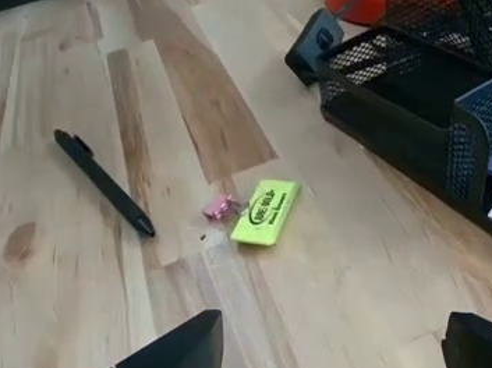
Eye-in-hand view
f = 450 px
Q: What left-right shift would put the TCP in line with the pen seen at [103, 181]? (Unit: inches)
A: 5 in to the left
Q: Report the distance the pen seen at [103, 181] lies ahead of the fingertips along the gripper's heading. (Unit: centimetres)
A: ~17 cm
